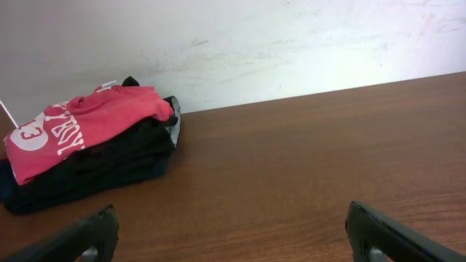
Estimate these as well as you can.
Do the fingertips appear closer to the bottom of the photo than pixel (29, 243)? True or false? False.
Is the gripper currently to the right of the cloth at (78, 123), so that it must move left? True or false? true
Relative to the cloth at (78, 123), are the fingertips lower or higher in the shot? Lower.
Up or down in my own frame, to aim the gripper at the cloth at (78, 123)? Down.
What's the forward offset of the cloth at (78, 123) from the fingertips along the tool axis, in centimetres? 27.4 cm forward.
